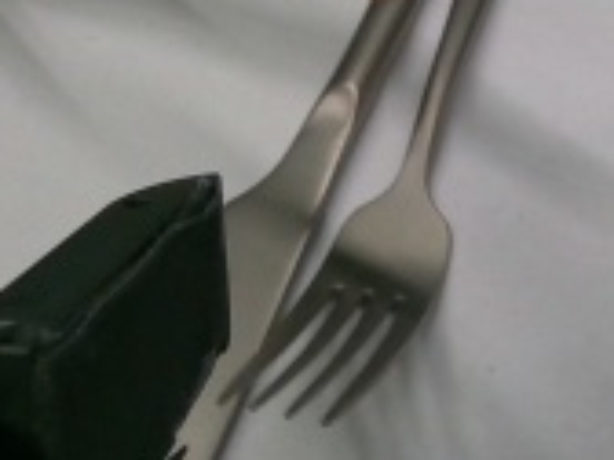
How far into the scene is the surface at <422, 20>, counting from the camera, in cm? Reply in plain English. In camera coordinates, the surface at <422, 20> has a depth of 19.2 centimeters.
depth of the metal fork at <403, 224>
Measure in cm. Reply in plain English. From the lens, the metal fork at <403, 224> is about 15.6 centimeters away.
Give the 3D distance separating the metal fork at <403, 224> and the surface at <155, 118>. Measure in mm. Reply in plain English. From the metal fork at <403, 224> to the surface at <155, 118> it is 67 millimeters.
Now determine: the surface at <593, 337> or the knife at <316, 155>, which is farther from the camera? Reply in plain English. Given the surface at <593, 337> and the knife at <316, 155>, the farther one from the lens is the knife at <316, 155>.
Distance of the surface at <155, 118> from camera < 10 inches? yep
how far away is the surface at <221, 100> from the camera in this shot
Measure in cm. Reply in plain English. The surface at <221, 100> lies at roughly 19.0 centimeters from the camera.
